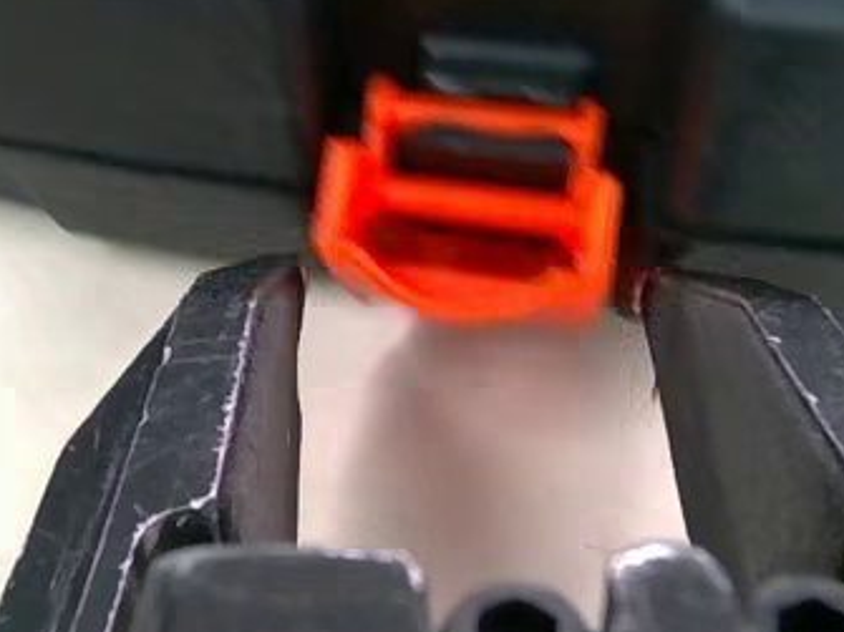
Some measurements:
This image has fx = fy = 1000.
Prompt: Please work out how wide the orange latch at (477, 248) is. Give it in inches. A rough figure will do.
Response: 1 inch

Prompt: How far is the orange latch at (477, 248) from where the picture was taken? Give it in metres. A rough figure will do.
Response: 0.10 metres

